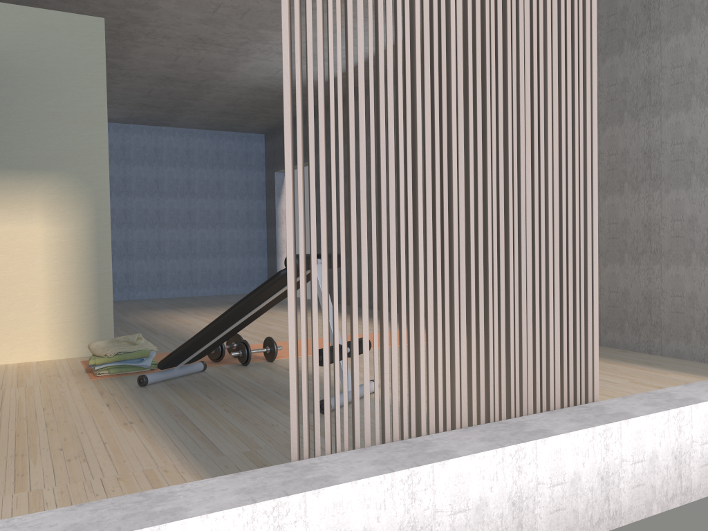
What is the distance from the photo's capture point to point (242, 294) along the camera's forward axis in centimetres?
1048

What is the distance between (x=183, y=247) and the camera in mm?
10075

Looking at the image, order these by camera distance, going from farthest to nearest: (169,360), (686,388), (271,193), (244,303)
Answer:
(271,193) → (169,360) → (244,303) → (686,388)

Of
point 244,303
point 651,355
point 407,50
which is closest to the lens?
point 407,50

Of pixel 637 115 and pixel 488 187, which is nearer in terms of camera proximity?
pixel 488 187

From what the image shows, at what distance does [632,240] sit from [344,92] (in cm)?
464

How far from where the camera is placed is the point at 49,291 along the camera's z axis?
4422 millimetres

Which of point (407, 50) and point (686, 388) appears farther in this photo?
point (686, 388)

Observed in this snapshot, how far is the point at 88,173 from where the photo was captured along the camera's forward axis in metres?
4.53

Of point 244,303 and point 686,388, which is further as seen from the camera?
point 244,303

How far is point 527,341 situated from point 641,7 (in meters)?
3.39

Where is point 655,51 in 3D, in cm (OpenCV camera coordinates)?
(203, -144, 414)

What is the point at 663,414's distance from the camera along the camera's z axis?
187 centimetres

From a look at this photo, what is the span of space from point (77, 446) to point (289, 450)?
0.86m

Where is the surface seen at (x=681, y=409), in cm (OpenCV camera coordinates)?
(102, 45, 191)

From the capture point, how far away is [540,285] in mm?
1918

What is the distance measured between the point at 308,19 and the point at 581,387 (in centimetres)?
141

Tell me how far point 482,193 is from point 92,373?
3069mm

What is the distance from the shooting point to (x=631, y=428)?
71.0 inches

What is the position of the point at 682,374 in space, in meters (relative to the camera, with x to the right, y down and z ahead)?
(1.92, 0.64, 3.58)

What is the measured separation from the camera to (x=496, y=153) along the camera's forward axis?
1859 mm

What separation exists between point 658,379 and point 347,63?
2.80m

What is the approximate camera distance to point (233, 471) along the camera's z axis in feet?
7.07
